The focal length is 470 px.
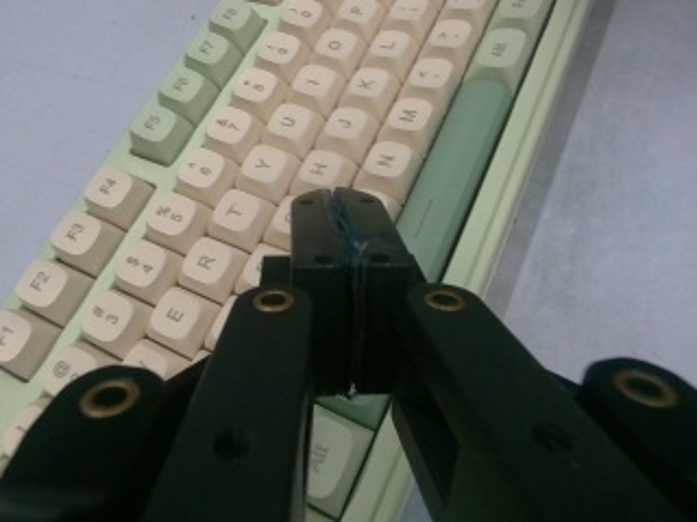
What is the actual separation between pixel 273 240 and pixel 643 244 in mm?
116

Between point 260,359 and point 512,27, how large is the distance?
0.157 metres

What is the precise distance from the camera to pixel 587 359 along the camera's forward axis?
0.473ft

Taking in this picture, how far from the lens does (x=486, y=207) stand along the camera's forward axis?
0.147 m

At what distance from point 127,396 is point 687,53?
0.220m

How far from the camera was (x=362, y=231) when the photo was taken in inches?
3.77

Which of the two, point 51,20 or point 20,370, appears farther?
point 51,20

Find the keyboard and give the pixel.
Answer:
[173, 131]

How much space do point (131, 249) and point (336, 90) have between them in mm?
89

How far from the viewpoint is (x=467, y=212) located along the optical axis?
0.152 metres

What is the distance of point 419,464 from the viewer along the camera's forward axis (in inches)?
3.06

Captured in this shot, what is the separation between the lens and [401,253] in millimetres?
89

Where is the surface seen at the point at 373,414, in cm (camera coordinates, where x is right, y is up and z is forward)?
(0.6, -4.0, 12.2)

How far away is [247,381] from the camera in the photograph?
60 millimetres

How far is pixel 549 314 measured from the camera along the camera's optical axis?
5.97 inches

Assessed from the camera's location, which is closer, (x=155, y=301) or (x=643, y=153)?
(x=155, y=301)

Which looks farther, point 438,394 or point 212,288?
point 212,288

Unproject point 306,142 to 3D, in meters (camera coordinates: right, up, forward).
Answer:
(-0.015, 0.040, 0.160)
